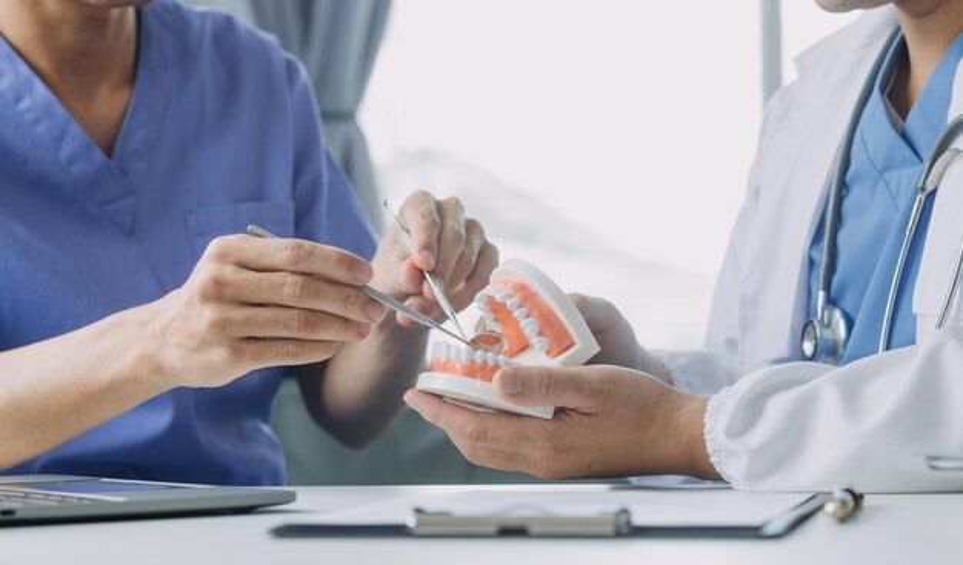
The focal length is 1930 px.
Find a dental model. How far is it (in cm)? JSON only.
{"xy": [522, 339], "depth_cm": 105.6}
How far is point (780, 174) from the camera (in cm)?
134.0
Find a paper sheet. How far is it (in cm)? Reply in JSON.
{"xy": [593, 502], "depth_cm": 92.2}
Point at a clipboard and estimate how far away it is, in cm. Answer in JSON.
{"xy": [553, 525], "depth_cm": 80.9}
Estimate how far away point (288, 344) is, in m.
1.038
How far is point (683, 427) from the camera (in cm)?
102.7
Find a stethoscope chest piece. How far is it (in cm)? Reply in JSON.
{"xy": [826, 336], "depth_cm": 119.9}
